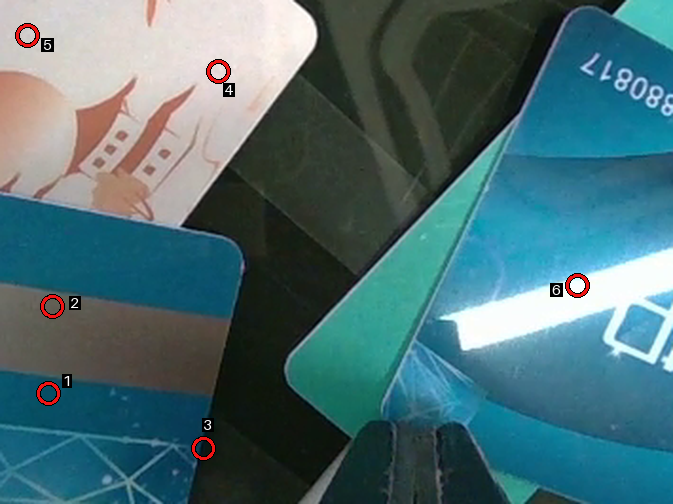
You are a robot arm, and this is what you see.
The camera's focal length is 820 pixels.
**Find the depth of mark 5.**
0.082m

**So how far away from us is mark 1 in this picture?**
0.085m

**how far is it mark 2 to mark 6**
0.057m

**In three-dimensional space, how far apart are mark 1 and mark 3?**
0.017m

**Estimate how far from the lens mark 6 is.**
0.095m

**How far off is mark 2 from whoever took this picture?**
0.085m

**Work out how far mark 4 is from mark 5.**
0.019m

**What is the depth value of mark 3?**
0.092m

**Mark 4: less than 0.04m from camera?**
No

